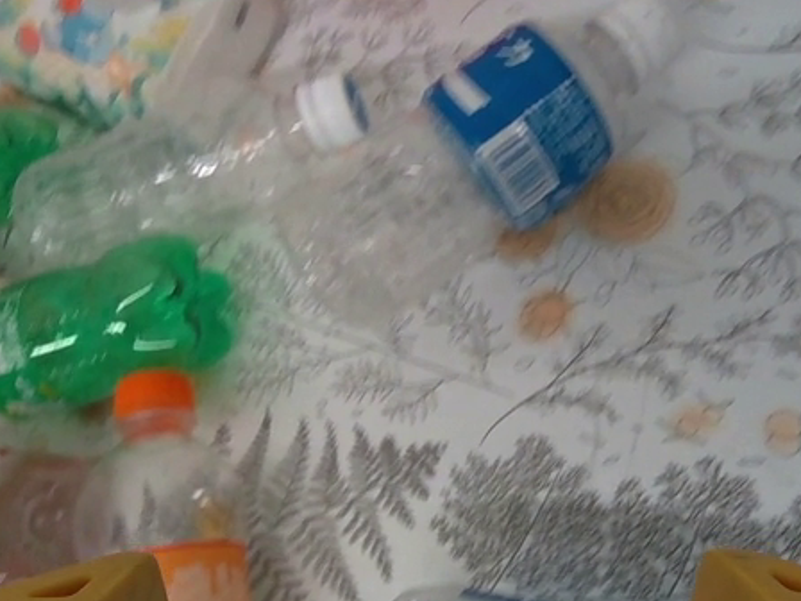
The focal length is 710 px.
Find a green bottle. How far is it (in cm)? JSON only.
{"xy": [43, 344], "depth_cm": 28.2}
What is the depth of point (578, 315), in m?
0.271
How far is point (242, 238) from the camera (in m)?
0.340
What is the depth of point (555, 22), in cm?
31.9
